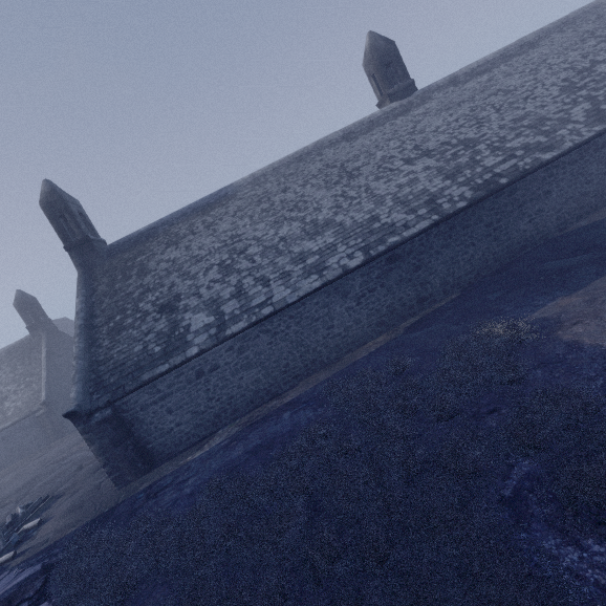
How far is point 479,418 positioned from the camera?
256 inches

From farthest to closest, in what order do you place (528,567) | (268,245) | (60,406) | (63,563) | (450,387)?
(60,406) → (268,245) → (63,563) → (450,387) → (528,567)

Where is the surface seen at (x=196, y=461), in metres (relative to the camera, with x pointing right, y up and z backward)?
(-3.41, -5.06, -10.64)

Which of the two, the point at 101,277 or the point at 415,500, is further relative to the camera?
the point at 101,277

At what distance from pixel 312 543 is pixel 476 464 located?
284 cm

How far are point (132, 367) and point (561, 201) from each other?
59.1ft

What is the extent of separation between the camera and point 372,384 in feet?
29.4

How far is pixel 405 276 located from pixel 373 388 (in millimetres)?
5801

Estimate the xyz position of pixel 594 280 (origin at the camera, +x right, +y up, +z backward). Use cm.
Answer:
(780, 61, -921)

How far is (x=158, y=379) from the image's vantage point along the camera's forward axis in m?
11.8

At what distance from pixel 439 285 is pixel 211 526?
435 inches

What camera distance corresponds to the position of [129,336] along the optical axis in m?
13.0

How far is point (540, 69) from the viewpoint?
58.3ft

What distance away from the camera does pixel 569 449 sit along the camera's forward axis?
4881 millimetres

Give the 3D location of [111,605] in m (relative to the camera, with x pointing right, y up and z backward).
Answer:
(-3.49, -5.50, -6.04)

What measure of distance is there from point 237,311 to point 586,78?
64.5ft

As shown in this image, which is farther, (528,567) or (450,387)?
(450,387)

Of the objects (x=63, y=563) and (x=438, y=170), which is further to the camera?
(x=438, y=170)

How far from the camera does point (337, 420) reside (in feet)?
29.1

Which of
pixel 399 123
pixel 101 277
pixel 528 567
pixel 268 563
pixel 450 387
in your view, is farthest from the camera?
pixel 399 123

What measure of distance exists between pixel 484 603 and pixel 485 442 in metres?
2.37

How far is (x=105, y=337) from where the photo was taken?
13.2 m

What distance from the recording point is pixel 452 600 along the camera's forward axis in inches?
147
